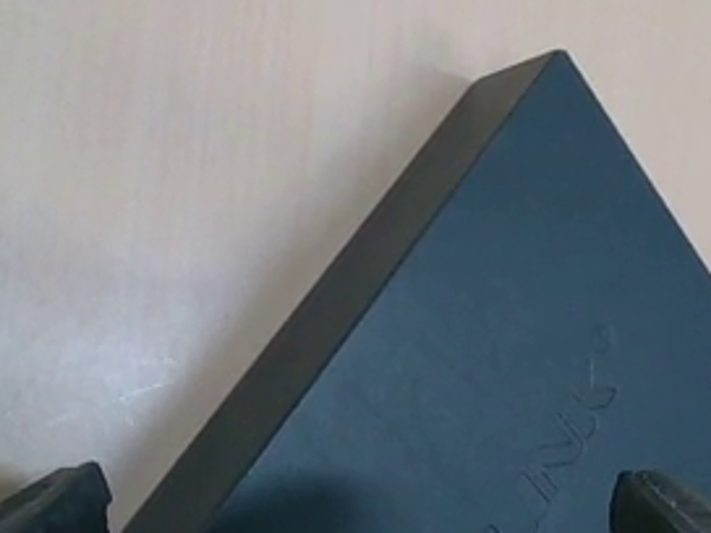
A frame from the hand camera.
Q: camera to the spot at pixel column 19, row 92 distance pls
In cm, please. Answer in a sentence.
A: The z-distance from the camera to the spot at pixel column 19, row 92 is 16.1 cm.
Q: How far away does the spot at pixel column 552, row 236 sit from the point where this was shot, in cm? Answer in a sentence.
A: Along the camera's viewing axis, the spot at pixel column 552, row 236 is 19.0 cm out.
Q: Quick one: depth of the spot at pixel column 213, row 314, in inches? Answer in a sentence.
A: In this image, the depth of the spot at pixel column 213, row 314 is roughly 6.9 in.
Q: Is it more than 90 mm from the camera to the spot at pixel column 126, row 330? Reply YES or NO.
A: YES
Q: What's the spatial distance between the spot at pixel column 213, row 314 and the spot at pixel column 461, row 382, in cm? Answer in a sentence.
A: The Euclidean distance from the spot at pixel column 213, row 314 to the spot at pixel column 461, row 382 measures 4.4 cm.
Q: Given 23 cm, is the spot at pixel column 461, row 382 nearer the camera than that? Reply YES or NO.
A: YES
